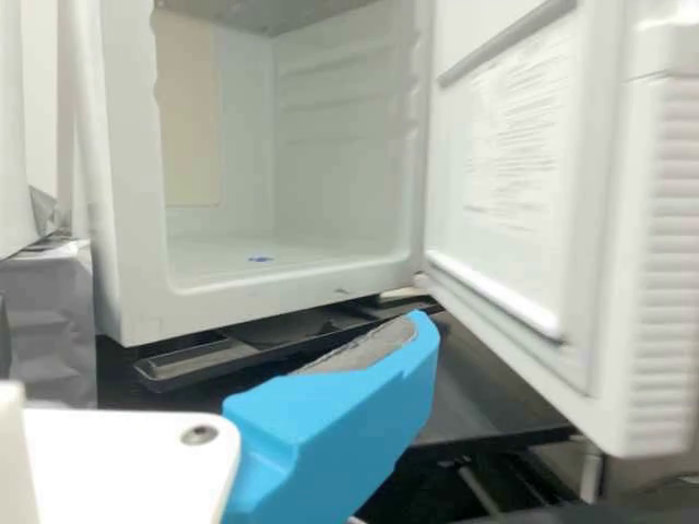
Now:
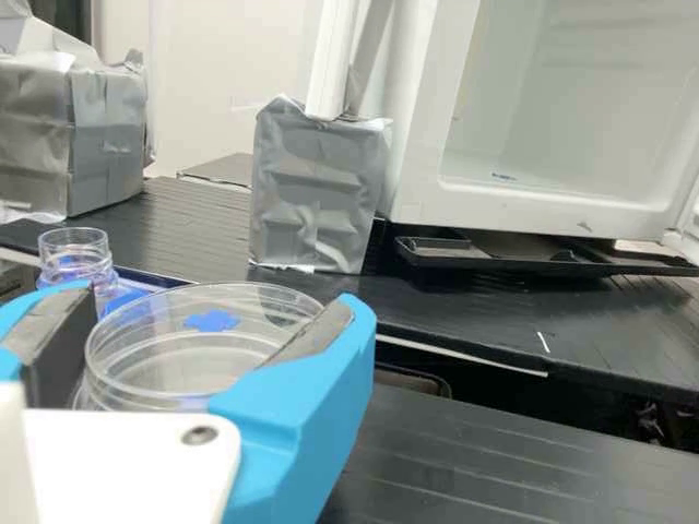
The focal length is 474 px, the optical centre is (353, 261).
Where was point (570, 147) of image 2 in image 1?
[326, 214]
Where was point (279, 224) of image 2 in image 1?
out of view
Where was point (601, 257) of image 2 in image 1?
[369, 313]
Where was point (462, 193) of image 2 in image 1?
[204, 294]
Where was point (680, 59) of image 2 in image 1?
[384, 127]
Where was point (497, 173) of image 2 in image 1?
[255, 256]
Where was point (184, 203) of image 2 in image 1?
out of view
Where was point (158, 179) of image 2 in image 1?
out of view
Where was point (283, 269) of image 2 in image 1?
out of view
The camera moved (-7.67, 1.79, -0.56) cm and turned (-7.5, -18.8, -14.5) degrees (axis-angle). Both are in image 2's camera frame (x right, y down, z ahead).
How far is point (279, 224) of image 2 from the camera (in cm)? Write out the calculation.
Same point in image 1: out of view, so can't triangulate
Estimated depth ≈ 35.0 cm
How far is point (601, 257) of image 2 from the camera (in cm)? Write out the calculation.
Same point in image 1: (369, 313)
Lens distortion: small
Without the rotation = (369, 313) rotated by (7.5, 18.8, 14.5) degrees = (523, 275)
Shift in x = 523 - 601 = -78 px
Pixels from centre = 523 - 353 = 170 px
Depth = (focal length × move right - pixels from centre × move ahead) / shift = (474 × (-7.67) - 170 × (-0.56)) / (-78) = (-3635.58 - (-95.2)) / (-78) = -3540.38 / (-78) = 45.4 cm
